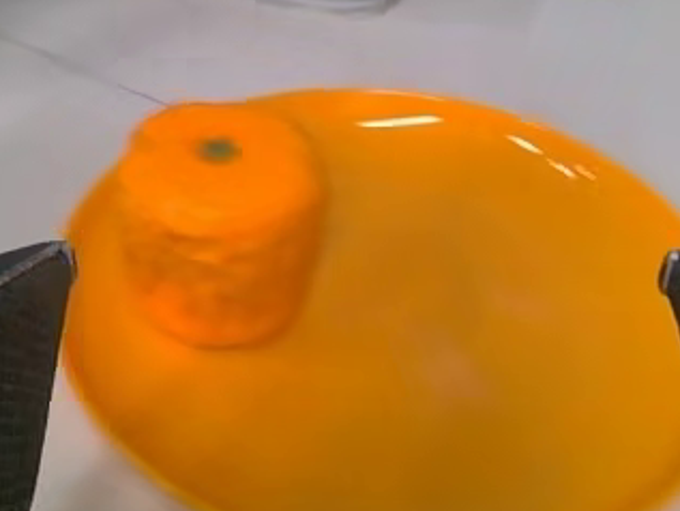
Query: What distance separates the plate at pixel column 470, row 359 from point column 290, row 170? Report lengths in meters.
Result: 0.078 meters
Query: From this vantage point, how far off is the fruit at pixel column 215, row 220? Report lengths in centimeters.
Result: 22.0 centimeters
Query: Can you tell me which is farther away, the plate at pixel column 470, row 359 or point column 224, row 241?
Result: the plate at pixel column 470, row 359
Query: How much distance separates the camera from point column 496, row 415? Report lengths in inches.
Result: 9.4 inches
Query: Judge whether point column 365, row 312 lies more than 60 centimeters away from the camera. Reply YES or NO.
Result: NO
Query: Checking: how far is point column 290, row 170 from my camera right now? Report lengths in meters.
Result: 0.235 meters
